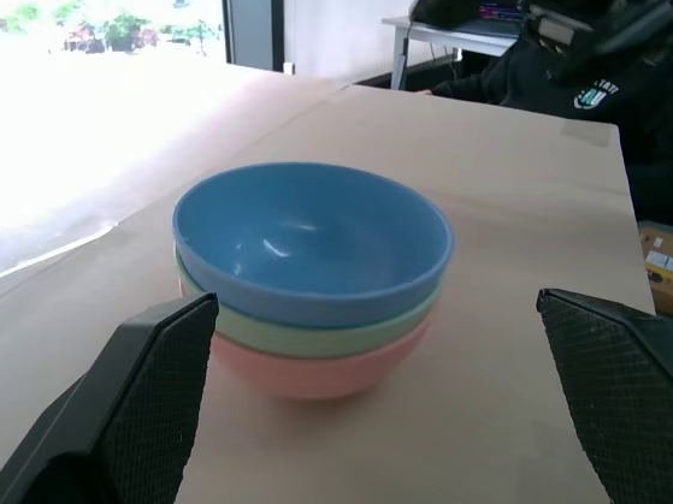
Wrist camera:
Operator: At what distance from the camera does the green bowl at (313, 337) appear? Reply in plain English.
Robot: Somewhere near 0.189 m.
Operator: Has pixel (612, 486) got more than 0.05 m of space between it and the camera?
Robot: Yes
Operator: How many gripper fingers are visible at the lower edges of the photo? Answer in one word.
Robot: Two
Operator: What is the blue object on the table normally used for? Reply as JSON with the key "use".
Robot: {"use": "holding food"}
Operator: Pixel (314, 476) is how far from the camera? Reply in plain English.
Robot: I'd estimate 0.203 m.
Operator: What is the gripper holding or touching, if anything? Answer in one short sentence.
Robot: The gripper is not holding or touching anything.
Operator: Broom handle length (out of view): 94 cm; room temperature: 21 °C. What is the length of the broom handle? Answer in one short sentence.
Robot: The broom handle is 94 cm long.
Operator: Work out how far pixel (146, 478) is from the camera's viewpoint. Reply in plain English.
Robot: It's roughly 0.066 m from the lens.
